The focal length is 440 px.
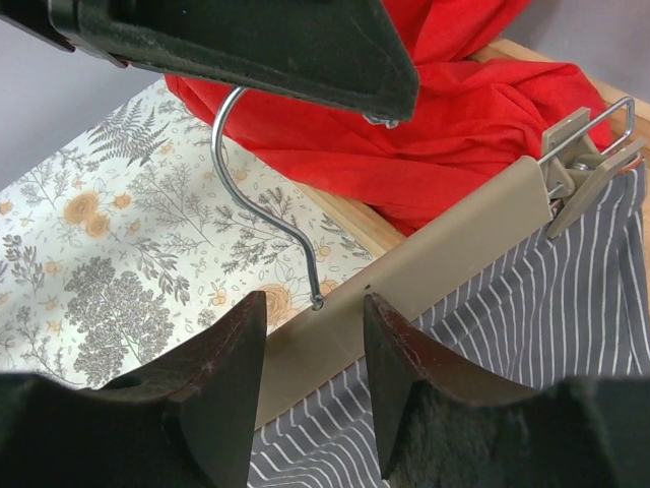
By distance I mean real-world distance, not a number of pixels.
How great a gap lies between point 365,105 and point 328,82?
0.012 metres

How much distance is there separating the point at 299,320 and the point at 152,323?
0.321 meters

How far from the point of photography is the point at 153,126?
556 mm

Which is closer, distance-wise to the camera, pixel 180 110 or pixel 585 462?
pixel 585 462

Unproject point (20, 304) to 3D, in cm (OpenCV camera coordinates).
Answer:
(-33.3, 6.6, 46.9)

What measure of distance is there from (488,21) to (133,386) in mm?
442

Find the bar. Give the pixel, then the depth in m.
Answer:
(450, 244), 0.159 m

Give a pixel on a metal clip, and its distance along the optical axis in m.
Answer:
(587, 153), 0.175 m

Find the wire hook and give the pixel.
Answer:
[264, 212]

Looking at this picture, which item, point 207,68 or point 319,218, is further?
point 319,218

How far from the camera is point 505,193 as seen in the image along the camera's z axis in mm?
160

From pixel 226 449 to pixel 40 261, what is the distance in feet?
1.681

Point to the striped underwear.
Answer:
(531,336)

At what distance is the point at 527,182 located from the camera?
161mm

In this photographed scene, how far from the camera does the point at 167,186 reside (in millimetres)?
504

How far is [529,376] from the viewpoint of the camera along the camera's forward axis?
26.0 centimetres

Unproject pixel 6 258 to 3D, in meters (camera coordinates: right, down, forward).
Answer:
(-0.375, 0.017, 0.505)

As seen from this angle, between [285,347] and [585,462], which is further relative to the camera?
[285,347]

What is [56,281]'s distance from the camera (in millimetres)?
473

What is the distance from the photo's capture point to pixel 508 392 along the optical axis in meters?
0.070

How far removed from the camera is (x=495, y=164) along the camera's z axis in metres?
0.373
